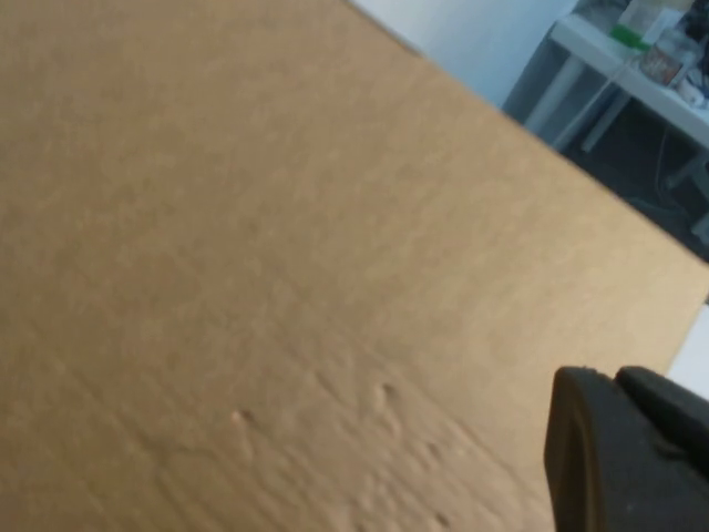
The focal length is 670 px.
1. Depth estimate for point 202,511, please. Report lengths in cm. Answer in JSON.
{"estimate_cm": 13.3}
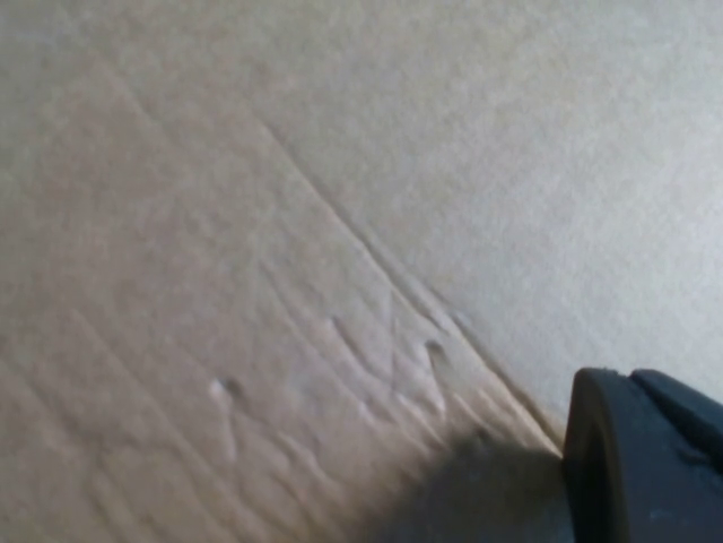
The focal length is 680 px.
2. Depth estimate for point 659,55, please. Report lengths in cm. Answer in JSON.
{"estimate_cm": 16.6}
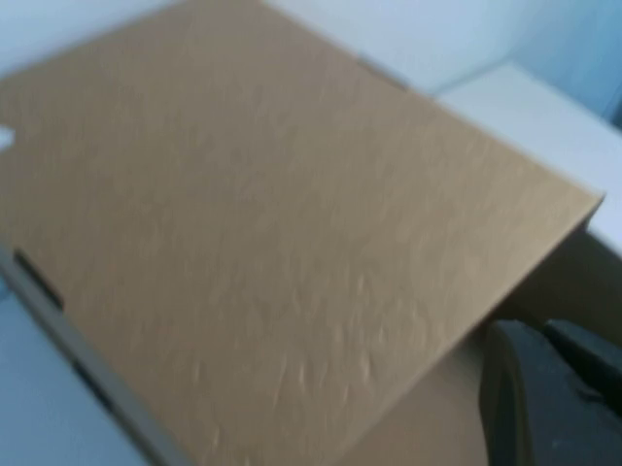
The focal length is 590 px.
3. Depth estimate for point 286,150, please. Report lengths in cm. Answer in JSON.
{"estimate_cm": 35.3}
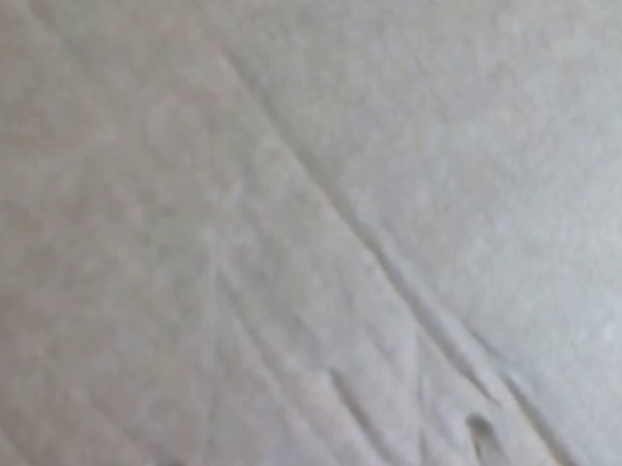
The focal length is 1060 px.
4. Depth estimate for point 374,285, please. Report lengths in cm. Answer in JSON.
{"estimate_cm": 10.9}
